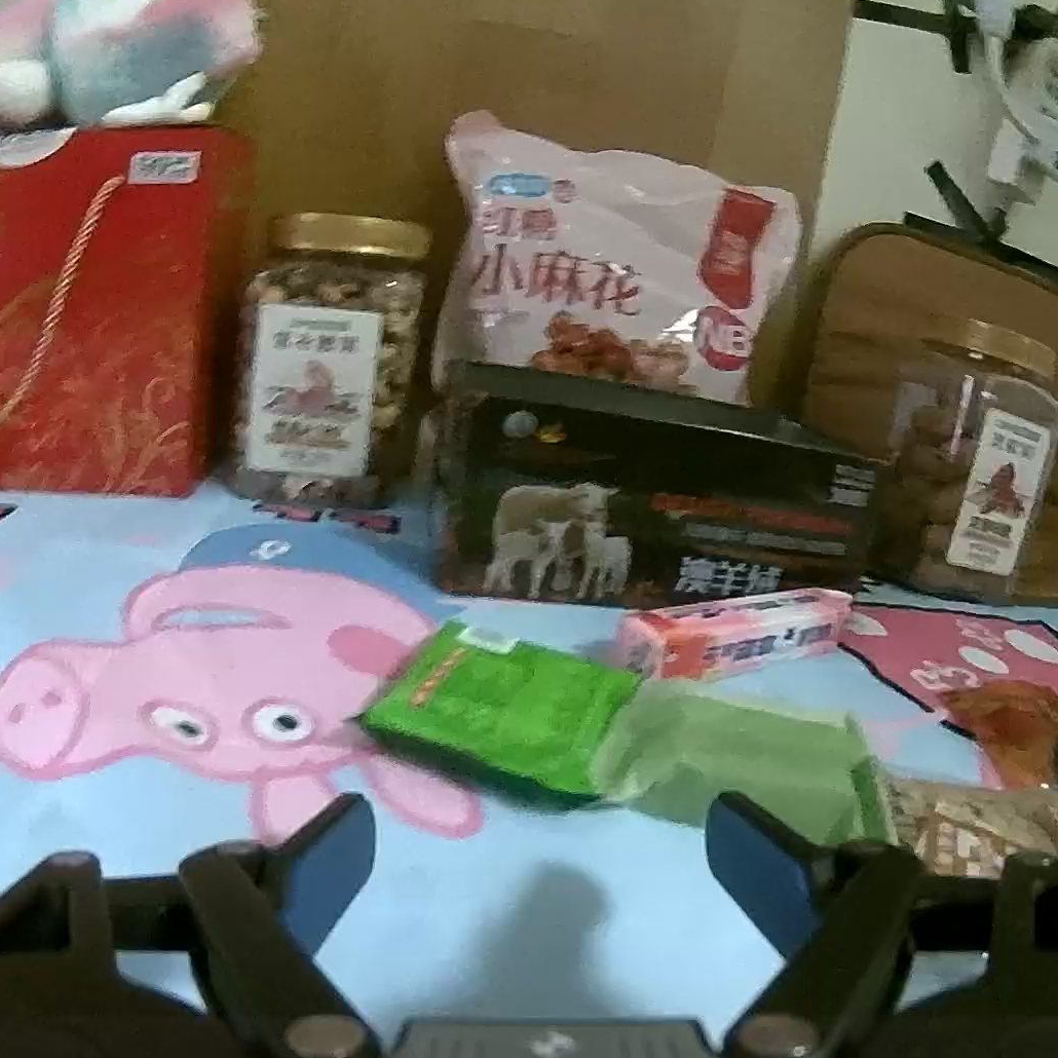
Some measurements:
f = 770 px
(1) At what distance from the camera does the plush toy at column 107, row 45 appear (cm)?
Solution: 24.7 centimeters.
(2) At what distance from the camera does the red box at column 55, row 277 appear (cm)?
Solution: 28.7 centimeters.
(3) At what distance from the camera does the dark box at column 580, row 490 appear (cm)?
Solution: 29.9 centimeters.
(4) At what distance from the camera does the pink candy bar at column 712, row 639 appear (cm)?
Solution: 26.8 centimeters.
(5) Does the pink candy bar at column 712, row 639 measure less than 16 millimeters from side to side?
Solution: No.
